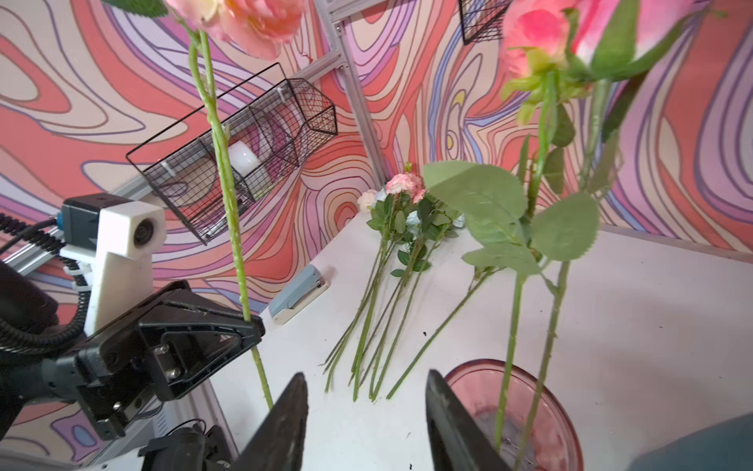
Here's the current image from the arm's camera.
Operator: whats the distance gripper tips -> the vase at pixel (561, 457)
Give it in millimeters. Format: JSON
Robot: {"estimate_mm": 186}
